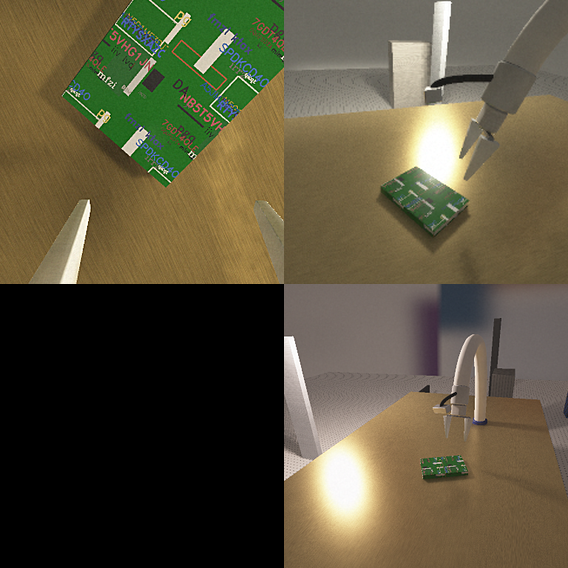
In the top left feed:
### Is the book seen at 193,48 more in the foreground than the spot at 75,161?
Yes

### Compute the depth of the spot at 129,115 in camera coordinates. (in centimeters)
Around 23.6 cm

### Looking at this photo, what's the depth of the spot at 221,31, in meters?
Around 0.208 m

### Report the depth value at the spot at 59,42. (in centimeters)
Around 24.9 cm

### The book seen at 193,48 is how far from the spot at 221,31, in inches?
Around 1.0 in

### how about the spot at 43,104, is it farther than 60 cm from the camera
No

